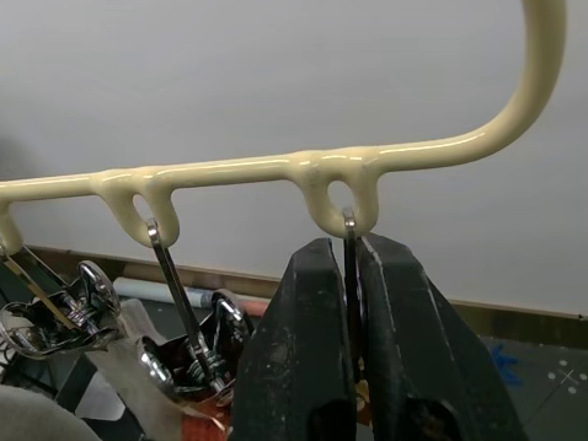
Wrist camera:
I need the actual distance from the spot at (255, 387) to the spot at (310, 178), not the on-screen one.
0.048 m
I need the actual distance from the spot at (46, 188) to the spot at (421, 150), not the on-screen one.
0.097 m
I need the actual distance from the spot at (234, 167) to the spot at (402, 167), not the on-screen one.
0.036 m
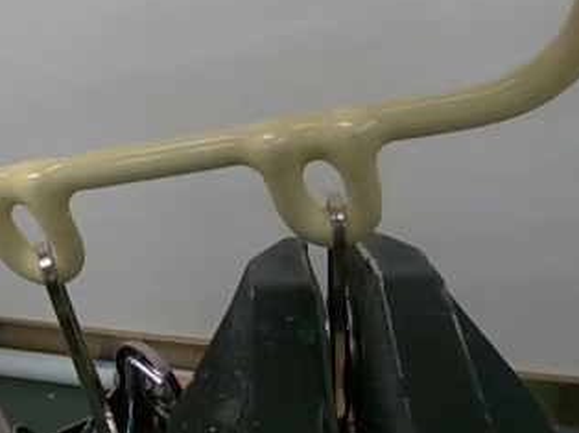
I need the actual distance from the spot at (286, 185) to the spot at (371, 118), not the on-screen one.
0.015 m
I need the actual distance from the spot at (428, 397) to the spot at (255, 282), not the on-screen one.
0.025 m
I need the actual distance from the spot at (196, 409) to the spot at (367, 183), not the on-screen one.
0.041 m
